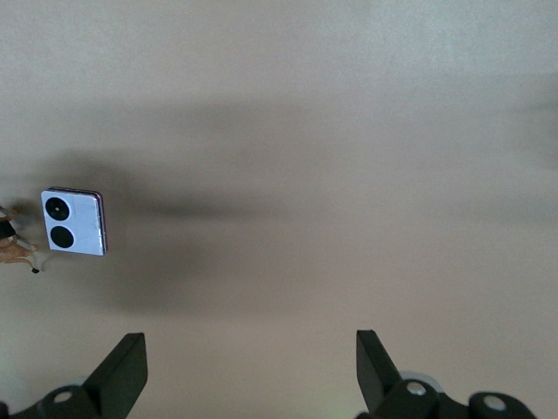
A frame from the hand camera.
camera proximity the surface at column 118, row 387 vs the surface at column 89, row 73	surface at column 118, row 387
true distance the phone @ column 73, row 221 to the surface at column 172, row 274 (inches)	5.6
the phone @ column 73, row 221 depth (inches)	17.8
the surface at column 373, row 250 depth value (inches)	17.5
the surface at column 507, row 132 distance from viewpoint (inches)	14.9
